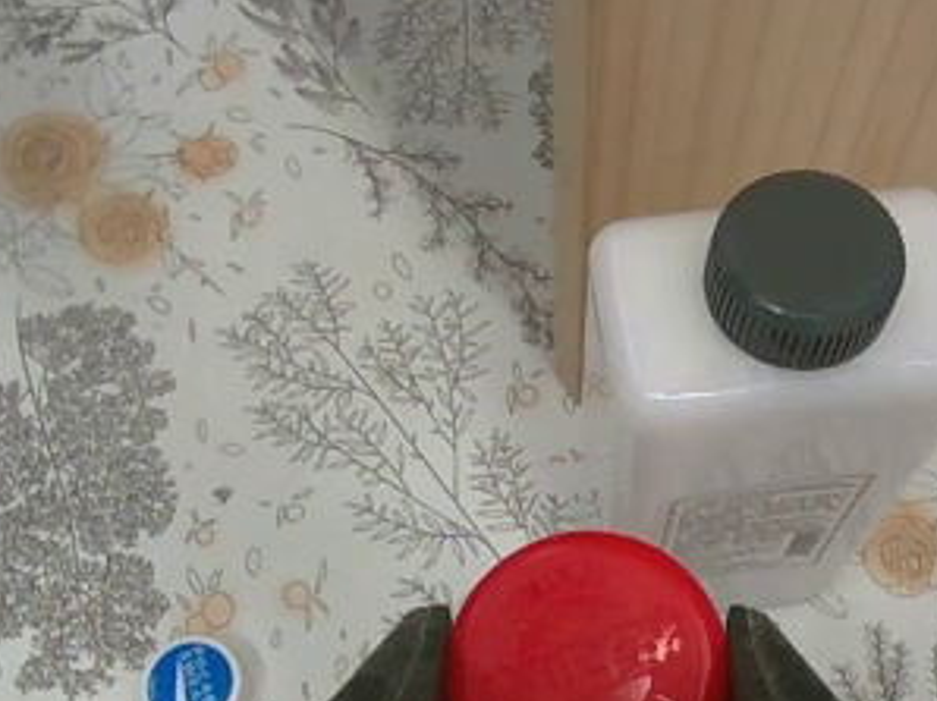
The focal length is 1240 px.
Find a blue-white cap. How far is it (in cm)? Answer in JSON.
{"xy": [196, 674], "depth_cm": 35.5}
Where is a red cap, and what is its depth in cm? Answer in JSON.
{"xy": [586, 642], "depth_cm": 13.0}
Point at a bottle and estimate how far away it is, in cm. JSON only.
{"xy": [787, 341], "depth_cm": 22.1}
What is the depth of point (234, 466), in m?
0.393
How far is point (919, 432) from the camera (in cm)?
25.6
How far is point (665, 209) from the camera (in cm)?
31.6
